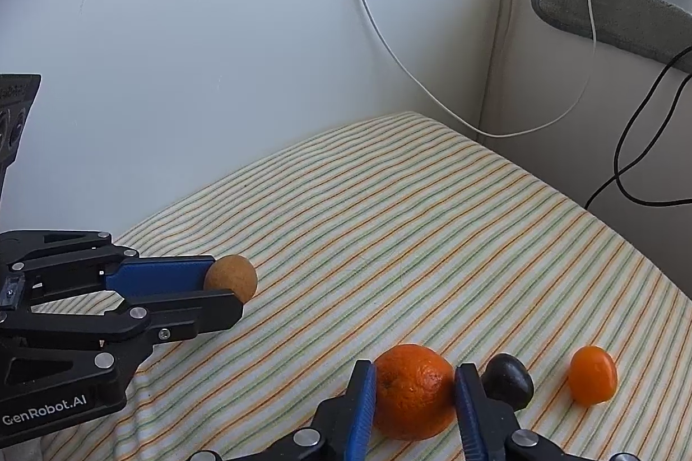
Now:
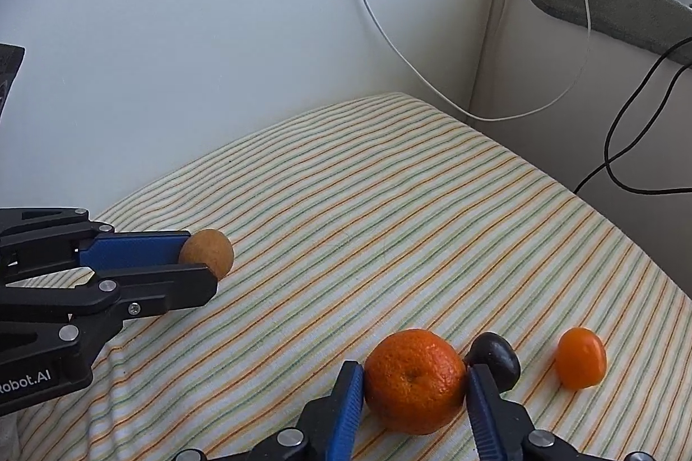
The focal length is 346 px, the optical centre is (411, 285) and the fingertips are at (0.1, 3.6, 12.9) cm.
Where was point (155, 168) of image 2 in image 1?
[169, 194]
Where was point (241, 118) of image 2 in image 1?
[255, 142]
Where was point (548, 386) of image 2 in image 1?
[562, 403]
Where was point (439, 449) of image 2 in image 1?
out of view
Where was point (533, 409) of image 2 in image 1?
[547, 426]
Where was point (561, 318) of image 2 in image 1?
[573, 336]
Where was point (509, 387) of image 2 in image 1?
[522, 405]
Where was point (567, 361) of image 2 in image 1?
[579, 378]
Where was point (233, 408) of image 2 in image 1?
[258, 429]
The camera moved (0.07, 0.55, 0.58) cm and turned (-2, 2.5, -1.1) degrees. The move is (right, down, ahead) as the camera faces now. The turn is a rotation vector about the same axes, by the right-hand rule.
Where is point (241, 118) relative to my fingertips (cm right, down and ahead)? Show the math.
Match in image 1: (255, 142)
Lens distortion: too large to triangulate
Depth: about 23.0 cm
Right of the camera: about -13.6 cm
Down from the camera: about -13.5 cm
From the fingertips = (right, down, depth) - fingertips = (-13.6, -13.5, 23.0) - (0.1, 3.6, 12.9) = (-13.7, -17.1, 10.1) cm
Is that point where the fingertips would close? no
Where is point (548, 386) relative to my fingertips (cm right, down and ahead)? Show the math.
Match in image 1: (562, 403)
Lens distortion: too large to triangulate
Depth: about 14.6 cm
Right of the camera: about 6.4 cm
Down from the camera: about 4.7 cm
From the fingertips = (right, down, depth) - fingertips = (6.4, 4.7, 14.6) - (0.1, 3.6, 12.9) = (6.3, 1.1, 1.7) cm
Is that point where the fingertips would close? no
